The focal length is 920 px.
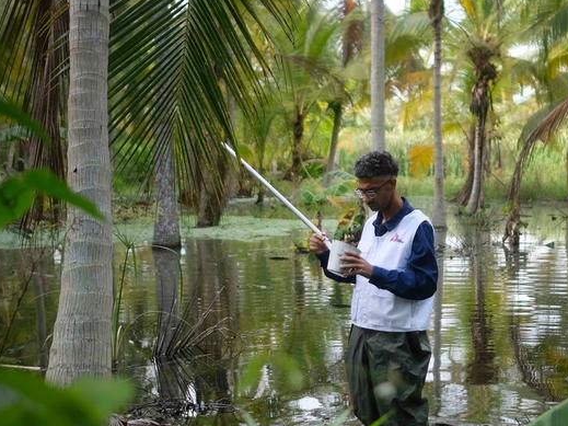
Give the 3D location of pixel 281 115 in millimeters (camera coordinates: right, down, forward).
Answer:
(-49, -3006, 28664)

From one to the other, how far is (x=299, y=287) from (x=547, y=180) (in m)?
30.2

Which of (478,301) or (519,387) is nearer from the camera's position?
(519,387)

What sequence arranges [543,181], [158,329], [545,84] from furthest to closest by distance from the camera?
[543,181]
[545,84]
[158,329]

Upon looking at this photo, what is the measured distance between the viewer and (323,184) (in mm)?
29779

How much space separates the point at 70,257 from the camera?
4115 mm

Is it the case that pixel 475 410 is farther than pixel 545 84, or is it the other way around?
pixel 545 84

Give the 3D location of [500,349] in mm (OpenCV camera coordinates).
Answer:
(1793, 1135, 7457)

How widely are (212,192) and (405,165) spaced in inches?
1849

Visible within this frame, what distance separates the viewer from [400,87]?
1414 inches

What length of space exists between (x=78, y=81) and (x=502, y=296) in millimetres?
7542

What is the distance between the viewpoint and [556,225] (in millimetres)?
24220

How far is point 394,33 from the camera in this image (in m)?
23.8

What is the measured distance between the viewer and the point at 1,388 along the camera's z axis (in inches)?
26.6

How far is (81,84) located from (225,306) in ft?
20.1

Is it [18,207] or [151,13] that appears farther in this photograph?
[151,13]

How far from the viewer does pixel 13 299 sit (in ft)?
35.3

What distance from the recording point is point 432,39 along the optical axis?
23.7m

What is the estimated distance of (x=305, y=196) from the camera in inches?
857

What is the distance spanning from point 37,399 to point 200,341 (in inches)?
272

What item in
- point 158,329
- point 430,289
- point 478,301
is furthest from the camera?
point 478,301

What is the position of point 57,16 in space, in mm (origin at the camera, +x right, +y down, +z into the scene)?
(-1182, -1029, 5026)

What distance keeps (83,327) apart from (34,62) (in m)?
1.83
